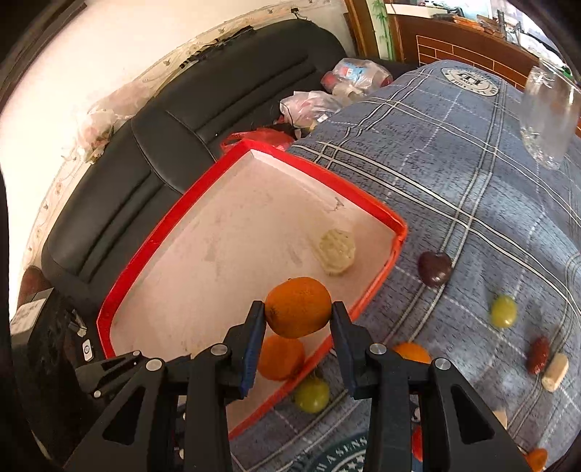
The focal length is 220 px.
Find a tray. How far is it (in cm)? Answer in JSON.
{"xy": [243, 231], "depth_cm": 21.4}
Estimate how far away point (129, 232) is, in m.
0.70
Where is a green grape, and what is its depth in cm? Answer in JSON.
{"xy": [311, 395], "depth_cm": 12.9}
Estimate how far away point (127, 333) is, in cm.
19.9
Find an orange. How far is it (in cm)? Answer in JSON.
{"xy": [297, 307], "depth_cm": 10.5}
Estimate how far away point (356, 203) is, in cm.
18.4
